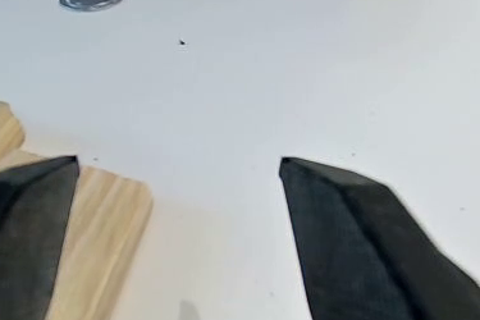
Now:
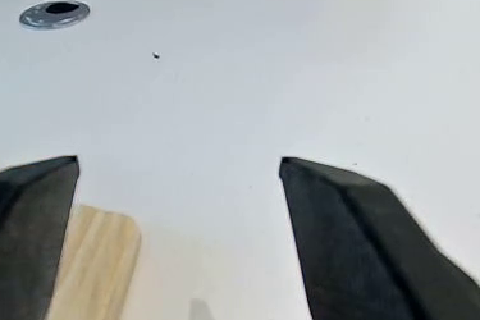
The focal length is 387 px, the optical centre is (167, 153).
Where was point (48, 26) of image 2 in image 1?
[84, 8]
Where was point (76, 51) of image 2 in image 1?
[109, 34]
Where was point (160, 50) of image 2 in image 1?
[186, 37]
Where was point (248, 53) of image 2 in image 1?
[270, 43]
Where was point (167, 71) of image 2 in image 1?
[191, 56]
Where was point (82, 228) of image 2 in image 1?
[103, 189]
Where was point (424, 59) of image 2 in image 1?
[441, 58]
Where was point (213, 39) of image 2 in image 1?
[238, 28]
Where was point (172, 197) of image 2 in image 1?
[183, 171]
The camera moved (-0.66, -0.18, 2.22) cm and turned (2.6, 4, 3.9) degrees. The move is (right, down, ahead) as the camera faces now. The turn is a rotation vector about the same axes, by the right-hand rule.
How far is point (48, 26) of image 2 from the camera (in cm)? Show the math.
In image 1: (84, 8)
Lens distortion: small
Corrected for the turn = (84, 8) rotated by (-2.6, -4, -3.9) degrees = (48, 32)
Disparity in y = 32 - 26 = 6 px, too small to triangulate
Estimated depth ≈ 31.8 cm
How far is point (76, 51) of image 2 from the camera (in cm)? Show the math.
In image 1: (109, 34)
Lens distortion: small
Corrected for the turn = (109, 34) rotated by (-2.6, -4, -3.9) degrees = (75, 57)
Disparity in y = 57 - 51 = 6 px, too small to triangulate
Estimated depth ≈ 28.4 cm
